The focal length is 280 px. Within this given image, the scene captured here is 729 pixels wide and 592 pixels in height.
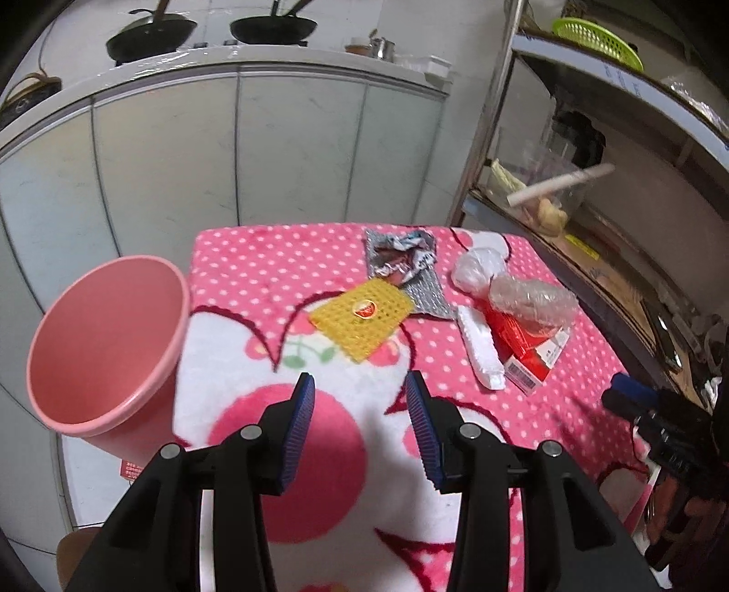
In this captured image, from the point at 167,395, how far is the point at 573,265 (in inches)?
23.34

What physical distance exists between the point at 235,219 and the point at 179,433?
2.504 ft

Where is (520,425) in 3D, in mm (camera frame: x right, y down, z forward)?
(135, 100, 199)

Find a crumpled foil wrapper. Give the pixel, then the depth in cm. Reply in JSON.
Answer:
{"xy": [401, 259], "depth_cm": 26.5}

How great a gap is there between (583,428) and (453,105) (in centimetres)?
111.3

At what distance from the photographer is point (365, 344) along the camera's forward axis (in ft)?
0.717

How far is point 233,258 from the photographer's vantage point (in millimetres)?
281

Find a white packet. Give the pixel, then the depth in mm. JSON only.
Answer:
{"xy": [481, 349], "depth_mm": 240}

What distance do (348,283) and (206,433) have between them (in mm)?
194

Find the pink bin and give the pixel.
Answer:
(105, 337)

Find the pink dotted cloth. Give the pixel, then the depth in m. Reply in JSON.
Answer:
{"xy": [283, 255], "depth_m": 0.299}

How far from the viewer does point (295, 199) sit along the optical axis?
838 mm

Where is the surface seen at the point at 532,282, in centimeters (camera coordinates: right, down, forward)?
(15.9, -2.5, 22.9)

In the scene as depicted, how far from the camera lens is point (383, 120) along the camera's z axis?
31.36 inches

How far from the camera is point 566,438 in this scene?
0.190 m

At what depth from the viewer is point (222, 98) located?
48.9 centimetres

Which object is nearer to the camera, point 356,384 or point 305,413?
point 305,413

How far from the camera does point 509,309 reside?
22.9cm

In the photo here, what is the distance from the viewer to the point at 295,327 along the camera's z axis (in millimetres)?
235

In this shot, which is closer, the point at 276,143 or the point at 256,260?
the point at 256,260

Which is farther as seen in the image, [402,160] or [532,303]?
[402,160]
